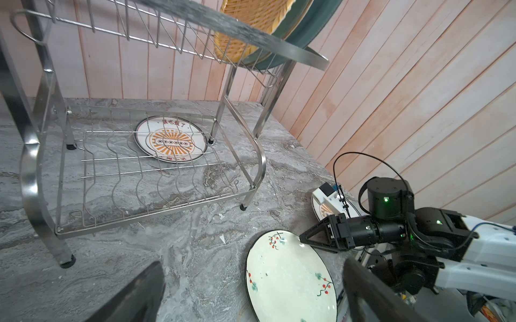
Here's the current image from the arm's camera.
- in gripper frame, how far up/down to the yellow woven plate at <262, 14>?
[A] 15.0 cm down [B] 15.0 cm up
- [B] 15.0 cm up
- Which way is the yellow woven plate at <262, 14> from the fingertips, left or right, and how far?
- 1.7 cm to the right
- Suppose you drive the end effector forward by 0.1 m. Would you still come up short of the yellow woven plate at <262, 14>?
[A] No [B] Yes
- [B] Yes
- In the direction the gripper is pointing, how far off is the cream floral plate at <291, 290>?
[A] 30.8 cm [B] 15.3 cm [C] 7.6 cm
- [B] 15.3 cm
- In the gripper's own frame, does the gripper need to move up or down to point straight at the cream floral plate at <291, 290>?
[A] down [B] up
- [A] down
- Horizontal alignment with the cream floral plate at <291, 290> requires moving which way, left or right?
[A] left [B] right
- [B] right
